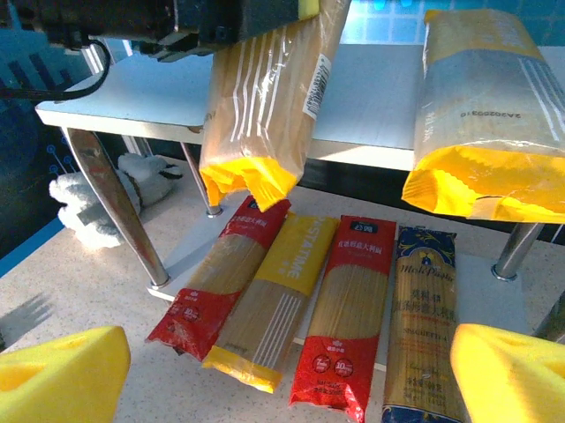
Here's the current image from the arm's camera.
Prompt: Which of the surface at (182, 157) and the surface at (252, 355) is the camera farther from?
1. the surface at (252, 355) 2. the surface at (182, 157)
Response: 2

Prompt: The surface at (23, 207): how much farther than the surface at (177, 81)?
1. 62.4 inches 2. 30.4 inches 3. 14.8 inches
Response: 3

Prompt: Looking at this photo, what's the depth of the surface at (348, 276)?
1. 17.9 inches 2. 34.3 inches 3. 65.7 inches
Response: 1

